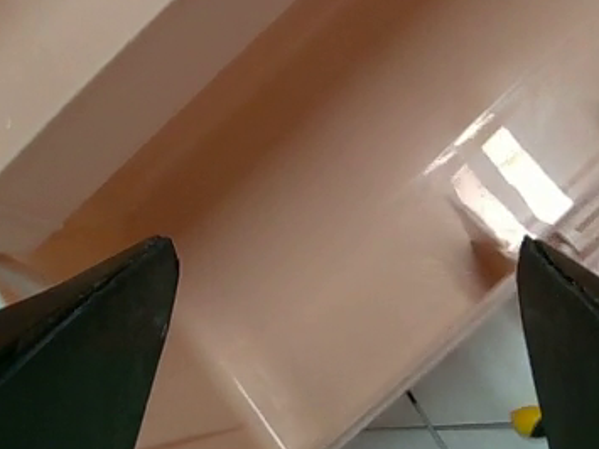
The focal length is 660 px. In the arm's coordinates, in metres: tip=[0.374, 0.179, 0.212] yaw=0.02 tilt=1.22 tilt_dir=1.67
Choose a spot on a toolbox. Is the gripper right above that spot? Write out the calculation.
Toolbox: pixel (253, 19)
Going straight down, the gripper lands at: (442, 332)
Error right in the image ≈ -0.052 m
Error up in the image ≈ 0.102 m
Image right, in the arm's axes = (cos(yaw), sin(yaw)) = (cos(0.02), sin(0.02)) = (1.000, 0.020)
Image up, in the arm's axes = (-sin(yaw), cos(yaw)) = (-0.020, 1.000)
Move = error right × image right + error up × image up = -0.052 × (1.000, 0.020) + 0.102 × (-0.020, 1.000) = (-0.054, 0.101) m
New position = tip + move = (0.374, 0.179) + (-0.054, 0.101) = (0.320, 0.280) m
Length of the move = √((-0.054)² + 0.101²) = 0.115 m
Lined up (within 0.02 m)? 0.115 ≥ 0.02, so no
